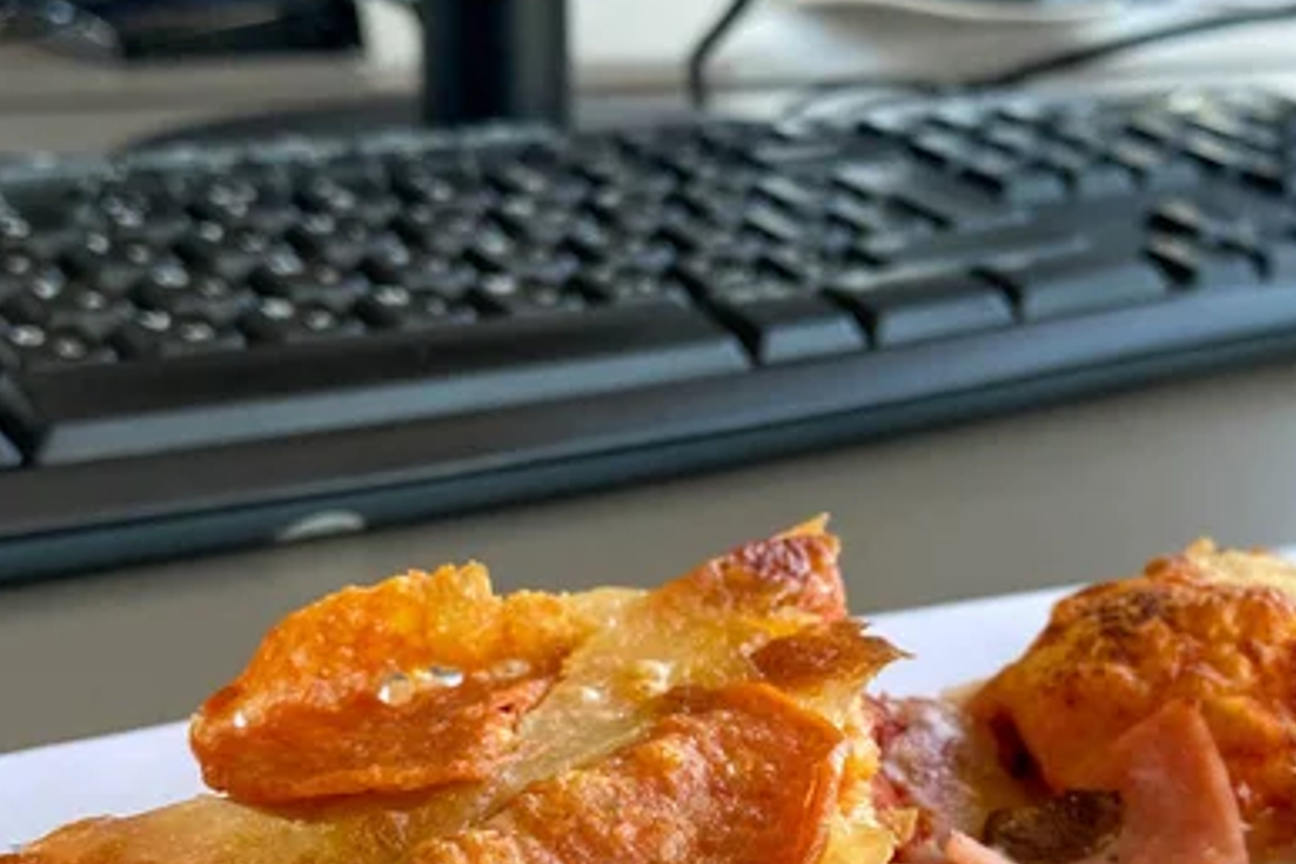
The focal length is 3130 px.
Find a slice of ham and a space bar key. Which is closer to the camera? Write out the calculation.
Slice of ham: at (1150, 852), depth ≈ 33.6 cm
Space bar key: at (360, 383), depth ≈ 40.0 cm
Compare the depths: 33.6 < 40.0
Answer: slice of ham
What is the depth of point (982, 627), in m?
0.395
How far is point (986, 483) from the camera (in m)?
0.439
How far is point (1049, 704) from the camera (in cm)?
35.4
